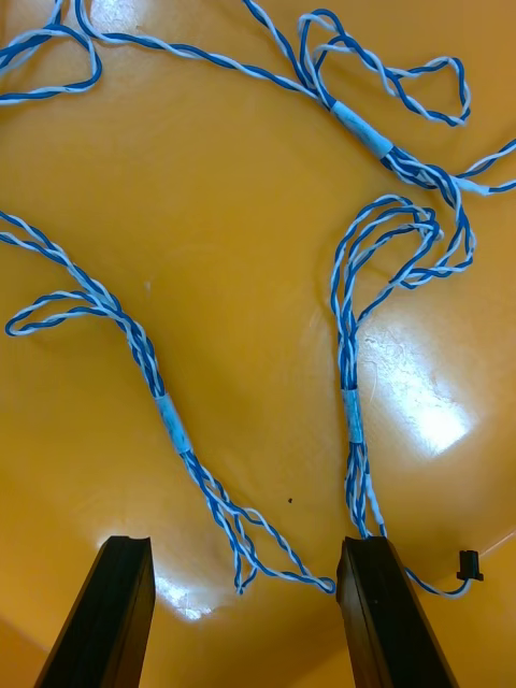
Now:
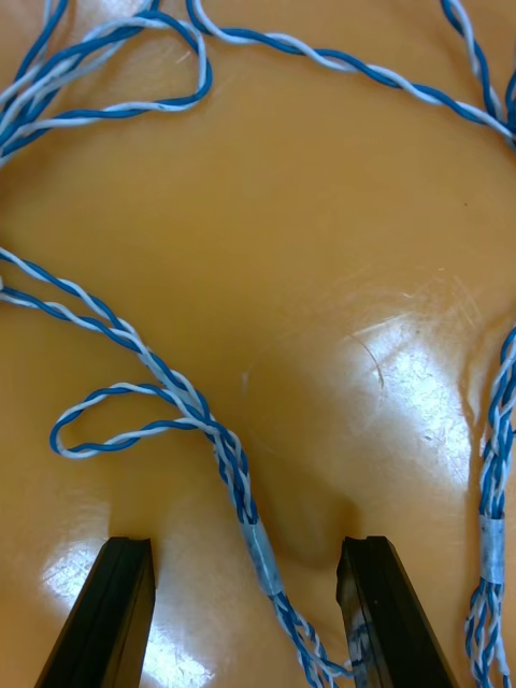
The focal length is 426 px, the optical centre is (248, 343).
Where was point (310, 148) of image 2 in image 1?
[176, 114]
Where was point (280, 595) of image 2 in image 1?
[188, 453]
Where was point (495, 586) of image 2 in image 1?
[358, 445]
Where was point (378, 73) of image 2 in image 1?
[218, 59]
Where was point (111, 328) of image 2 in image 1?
[45, 248]
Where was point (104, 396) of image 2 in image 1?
[47, 301]
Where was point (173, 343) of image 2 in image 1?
[93, 260]
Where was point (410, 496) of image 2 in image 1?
[285, 376]
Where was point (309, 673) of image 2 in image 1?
[216, 515]
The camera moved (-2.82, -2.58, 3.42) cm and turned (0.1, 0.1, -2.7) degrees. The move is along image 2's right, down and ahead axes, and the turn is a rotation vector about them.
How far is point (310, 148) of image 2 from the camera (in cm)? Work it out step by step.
Match in image 1: (176, 114)
Lens distortion: small
Without the rotation = (176, 114) rotated by (-0.1, -0.1, 2.7) degrees = (186, 112)
Parallax in x = 186 - 310 = -124 px
Pixels from centre = 186 - 248 = -62 px
Depth = (focal length * move right - pixels from centre * move ahead) / parallax = (426 * (-2.82) - (-62) * 3.42) / (-124) = (-1201.32 - (-212.04)) / (-124) = -989.28 / (-124) = 8.0 cm
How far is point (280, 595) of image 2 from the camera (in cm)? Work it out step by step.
Match in image 1: (188, 453)
Lens distortion: small
Without the rotation = (188, 453) rotated by (-0.1, -0.1, 2.7) degrees = (182, 451)
Parallax in y = 451 - 595 = -144 px
Pixels from centre = 451 - 343 = 108 px
Depth = (focal length * move down - pixels from centre * move ahead) / parallax = (426 * (-2.58) - 108 * 3.42) / (-144) = (-1099.08 - 369.36) / (-144) = -1468.44 / (-144) = 10.2 cm
